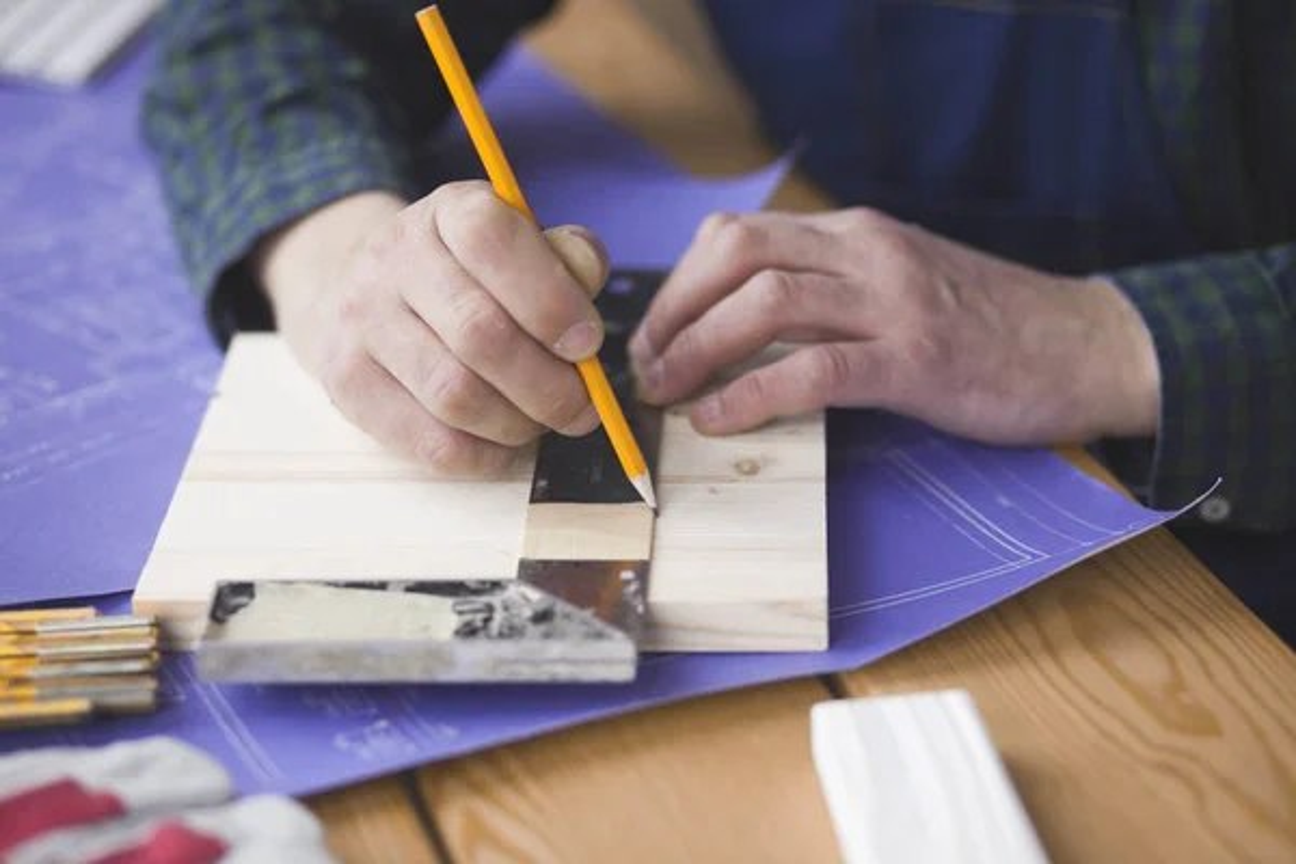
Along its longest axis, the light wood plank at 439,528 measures twenty-two centimetres.
